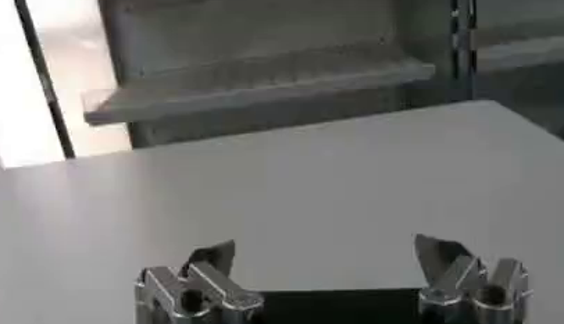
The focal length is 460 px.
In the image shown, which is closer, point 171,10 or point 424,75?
point 424,75

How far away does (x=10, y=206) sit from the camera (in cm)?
54.5

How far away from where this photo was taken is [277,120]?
61.60 inches

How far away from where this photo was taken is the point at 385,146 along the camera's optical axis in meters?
0.54

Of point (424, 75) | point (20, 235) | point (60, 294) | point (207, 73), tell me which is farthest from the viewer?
point (207, 73)

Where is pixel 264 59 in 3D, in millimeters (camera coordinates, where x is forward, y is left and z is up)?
(1500, 54, 334)

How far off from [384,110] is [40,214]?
4.042ft

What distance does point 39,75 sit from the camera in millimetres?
1069

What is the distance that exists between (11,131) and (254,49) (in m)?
1.07

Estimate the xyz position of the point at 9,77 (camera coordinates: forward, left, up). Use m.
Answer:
(1.800, 1.027, 0.320)

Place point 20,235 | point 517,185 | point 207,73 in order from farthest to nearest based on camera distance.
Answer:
point 207,73
point 20,235
point 517,185

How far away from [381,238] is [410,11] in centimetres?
117.5

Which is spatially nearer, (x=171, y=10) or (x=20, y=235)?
(x=20, y=235)

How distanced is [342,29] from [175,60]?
555 millimetres

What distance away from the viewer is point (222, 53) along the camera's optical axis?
152.5 centimetres

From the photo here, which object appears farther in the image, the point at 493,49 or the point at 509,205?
the point at 493,49

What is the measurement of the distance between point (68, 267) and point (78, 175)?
23.2cm

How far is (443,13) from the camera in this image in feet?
3.54

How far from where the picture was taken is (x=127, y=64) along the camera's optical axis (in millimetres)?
1535

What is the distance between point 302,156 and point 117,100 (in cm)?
87.7

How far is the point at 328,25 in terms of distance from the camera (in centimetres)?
148.8

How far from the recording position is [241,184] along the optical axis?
504 millimetres

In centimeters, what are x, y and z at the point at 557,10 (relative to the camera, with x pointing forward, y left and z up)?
(148.0, -93.9, 51.5)
